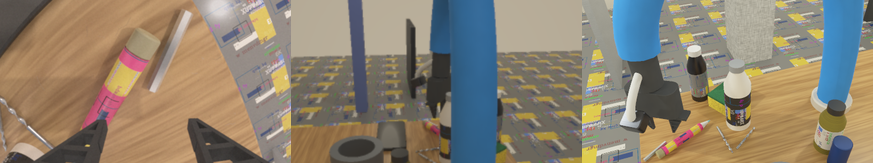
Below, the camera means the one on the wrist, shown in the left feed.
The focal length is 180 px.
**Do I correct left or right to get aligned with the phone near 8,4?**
Left, that's it.

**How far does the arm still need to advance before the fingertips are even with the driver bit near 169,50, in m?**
Close to 0.033 m.

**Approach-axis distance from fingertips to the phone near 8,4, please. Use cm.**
The phone near 8,4: 3.6 cm.

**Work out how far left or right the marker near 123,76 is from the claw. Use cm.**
1.4 cm to the left, approximately.

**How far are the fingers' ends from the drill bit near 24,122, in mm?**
123 mm, roughly.

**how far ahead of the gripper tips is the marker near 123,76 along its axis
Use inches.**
0.9 in forward.

